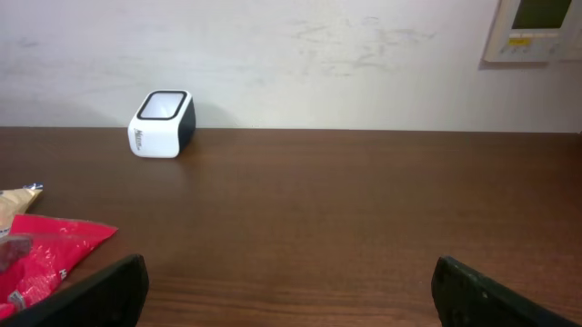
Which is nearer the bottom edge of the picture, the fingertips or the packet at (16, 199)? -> the fingertips
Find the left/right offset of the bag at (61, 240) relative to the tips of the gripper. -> left 241 mm
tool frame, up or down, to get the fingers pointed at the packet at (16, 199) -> down
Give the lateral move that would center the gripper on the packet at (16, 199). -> left 338 mm
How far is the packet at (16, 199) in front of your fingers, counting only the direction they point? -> 236 mm
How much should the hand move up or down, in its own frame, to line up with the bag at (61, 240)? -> down 132 mm
